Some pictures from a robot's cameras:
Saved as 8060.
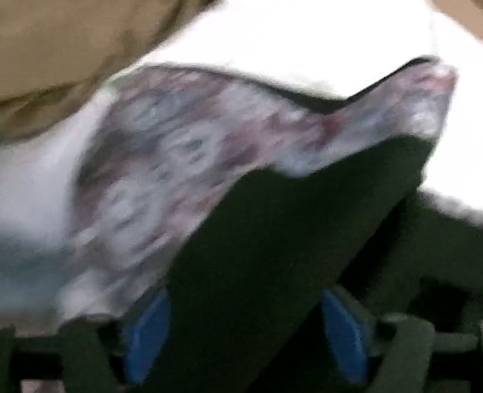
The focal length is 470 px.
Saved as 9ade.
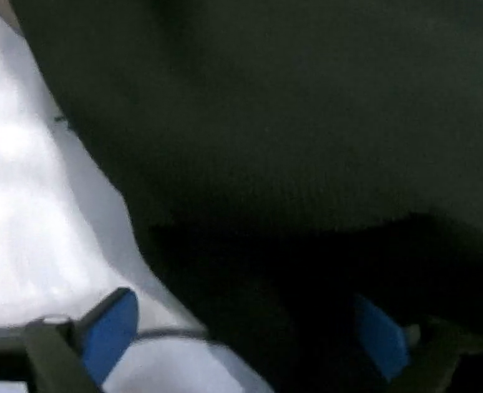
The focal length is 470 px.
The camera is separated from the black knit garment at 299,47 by 19.7 centimeters.
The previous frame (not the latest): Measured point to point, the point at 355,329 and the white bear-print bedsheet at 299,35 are 32.5 centimeters apart.
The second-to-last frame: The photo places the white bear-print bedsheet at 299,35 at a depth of 38.0 centimeters.
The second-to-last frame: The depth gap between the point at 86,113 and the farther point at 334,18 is 9.4 centimeters.
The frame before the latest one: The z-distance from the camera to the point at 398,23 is 42.5 centimeters.
